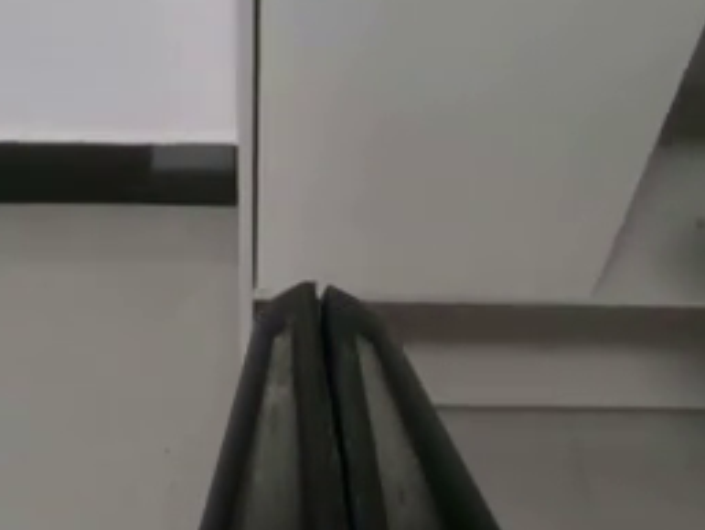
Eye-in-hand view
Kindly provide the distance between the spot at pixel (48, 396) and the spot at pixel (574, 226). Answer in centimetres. 47.5 centimeters.
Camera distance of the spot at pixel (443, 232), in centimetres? 66.9 centimeters.
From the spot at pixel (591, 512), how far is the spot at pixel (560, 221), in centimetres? 27.2 centimeters.
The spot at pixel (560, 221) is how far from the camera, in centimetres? 67.2 centimeters.
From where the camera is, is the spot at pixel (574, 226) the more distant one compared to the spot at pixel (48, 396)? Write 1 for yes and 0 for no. 0
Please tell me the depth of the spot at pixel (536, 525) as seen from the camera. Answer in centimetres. 76.3 centimeters.
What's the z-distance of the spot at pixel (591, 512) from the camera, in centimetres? 78.0 centimeters.
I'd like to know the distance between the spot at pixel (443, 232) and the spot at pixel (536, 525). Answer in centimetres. 27.7 centimeters.
